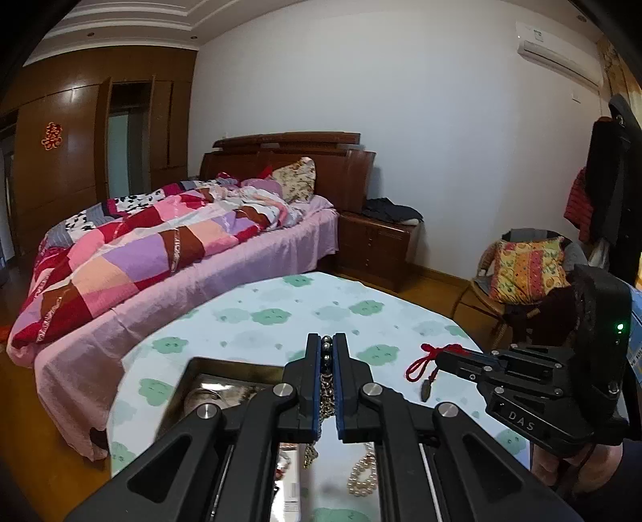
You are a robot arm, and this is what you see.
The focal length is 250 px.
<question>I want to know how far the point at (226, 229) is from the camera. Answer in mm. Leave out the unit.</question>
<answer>1117</answer>
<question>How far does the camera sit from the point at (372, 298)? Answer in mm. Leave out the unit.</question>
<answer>507</answer>
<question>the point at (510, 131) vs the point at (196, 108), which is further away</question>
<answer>point at (196, 108)</answer>
